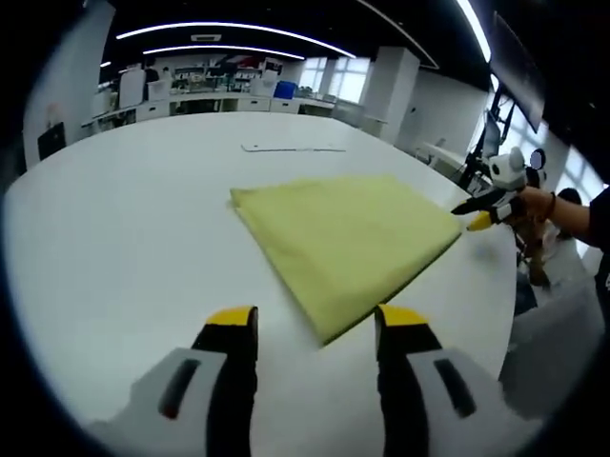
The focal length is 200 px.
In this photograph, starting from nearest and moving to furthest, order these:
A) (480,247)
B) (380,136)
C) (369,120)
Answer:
(480,247)
(369,120)
(380,136)

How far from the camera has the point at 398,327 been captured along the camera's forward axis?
0.083 m

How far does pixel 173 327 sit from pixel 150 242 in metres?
0.108

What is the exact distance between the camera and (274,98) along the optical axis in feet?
6.695

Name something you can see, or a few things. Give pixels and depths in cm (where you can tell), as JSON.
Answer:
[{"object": "white table", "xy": [114, 228]}, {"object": "yellow garment", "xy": [343, 238], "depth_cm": 23.4}, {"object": "thin pale sheet", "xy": [291, 149], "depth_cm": 46.9}]

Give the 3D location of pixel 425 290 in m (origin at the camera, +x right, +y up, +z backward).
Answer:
(0.127, -0.076, -0.195)

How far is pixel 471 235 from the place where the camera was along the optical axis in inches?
13.26

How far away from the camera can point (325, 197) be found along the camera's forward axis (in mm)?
305

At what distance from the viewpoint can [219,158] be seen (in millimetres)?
357

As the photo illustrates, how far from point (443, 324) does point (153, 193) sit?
1.344 ft

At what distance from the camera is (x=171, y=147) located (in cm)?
37.5

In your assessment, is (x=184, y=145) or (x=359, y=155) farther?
(x=359, y=155)

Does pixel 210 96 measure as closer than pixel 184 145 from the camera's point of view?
No

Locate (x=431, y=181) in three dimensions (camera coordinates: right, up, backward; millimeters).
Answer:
(381, 139, -564)

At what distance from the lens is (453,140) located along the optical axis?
335.1cm

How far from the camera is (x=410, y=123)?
4.033 metres

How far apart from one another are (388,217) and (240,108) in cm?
226.3

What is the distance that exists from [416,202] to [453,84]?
493.9 centimetres
